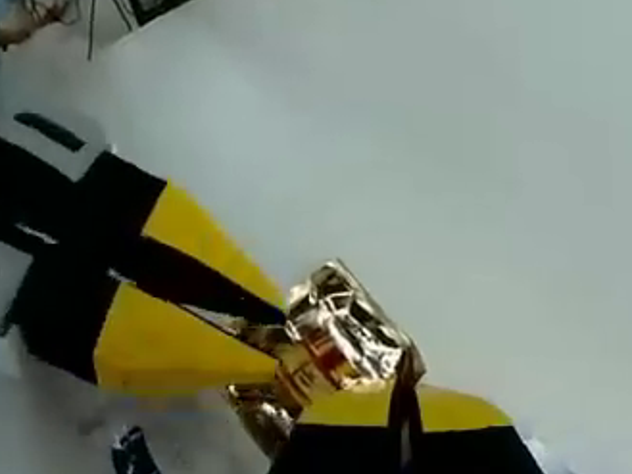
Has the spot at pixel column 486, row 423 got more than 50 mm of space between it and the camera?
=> yep
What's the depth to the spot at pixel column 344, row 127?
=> 203 mm
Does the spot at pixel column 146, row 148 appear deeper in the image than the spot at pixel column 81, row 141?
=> yep
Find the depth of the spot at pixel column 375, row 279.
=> 151 mm
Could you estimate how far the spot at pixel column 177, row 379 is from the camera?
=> 93 mm
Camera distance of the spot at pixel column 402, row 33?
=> 250 mm
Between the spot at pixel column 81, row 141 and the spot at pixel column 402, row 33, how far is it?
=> 220 mm
